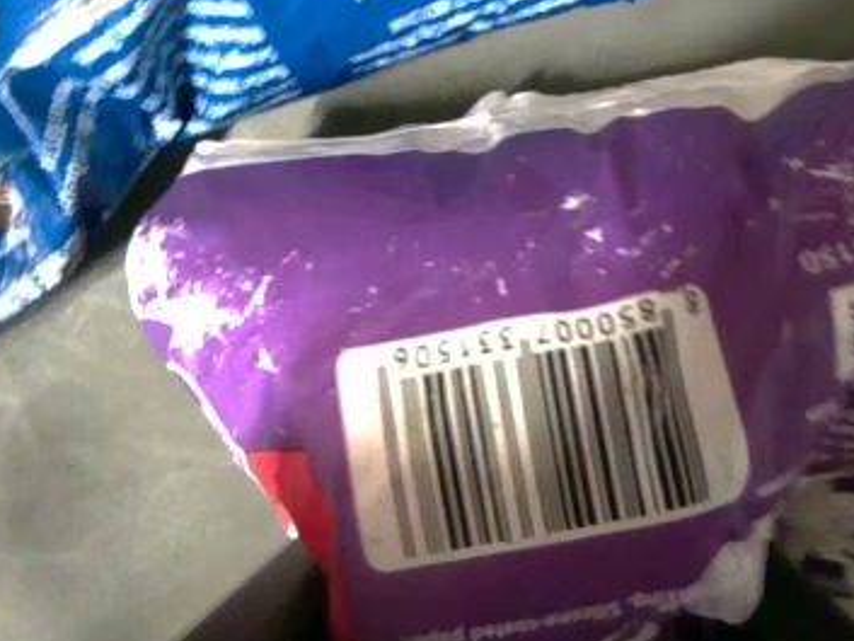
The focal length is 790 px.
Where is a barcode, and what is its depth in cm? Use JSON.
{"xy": [545, 426], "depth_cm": 6.4}
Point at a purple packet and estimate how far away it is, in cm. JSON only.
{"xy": [840, 305], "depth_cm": 6.9}
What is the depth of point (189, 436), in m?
0.124
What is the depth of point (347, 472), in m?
0.065
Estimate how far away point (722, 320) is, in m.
0.066
